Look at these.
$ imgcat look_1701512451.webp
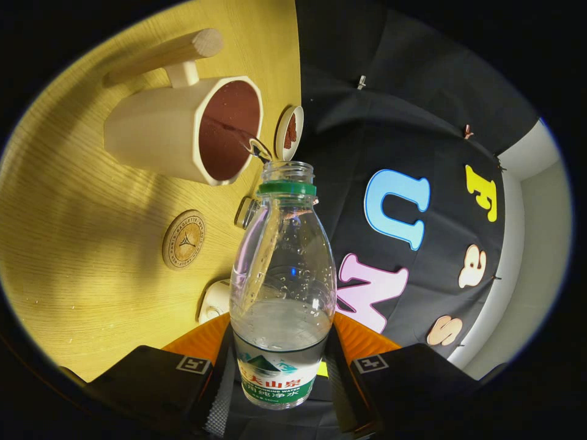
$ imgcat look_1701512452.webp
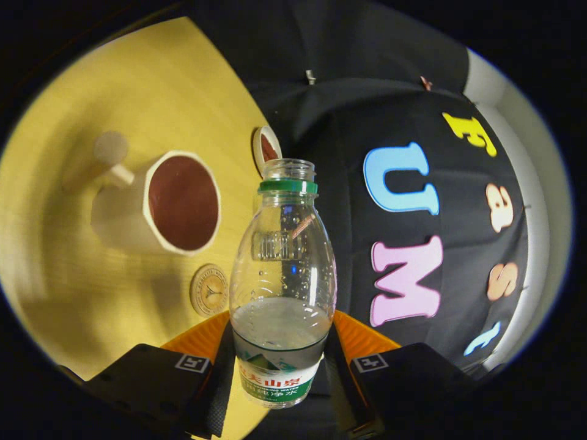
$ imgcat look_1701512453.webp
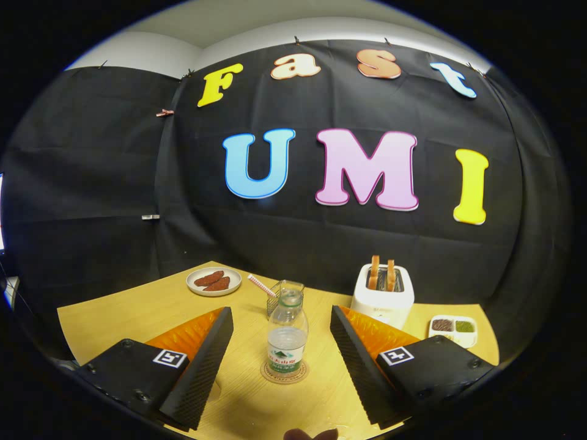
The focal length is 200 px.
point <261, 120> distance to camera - 28 inches
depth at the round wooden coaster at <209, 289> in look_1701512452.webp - 11 inches
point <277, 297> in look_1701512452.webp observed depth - 4 inches
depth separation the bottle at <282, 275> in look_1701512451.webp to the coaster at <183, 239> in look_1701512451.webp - 7 inches
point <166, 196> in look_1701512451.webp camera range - 8 inches
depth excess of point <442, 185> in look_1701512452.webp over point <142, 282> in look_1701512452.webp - 18 inches
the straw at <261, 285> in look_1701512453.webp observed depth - 16 inches
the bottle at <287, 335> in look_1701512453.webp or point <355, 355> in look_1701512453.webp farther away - The bottle at <287, 335> in look_1701512453.webp
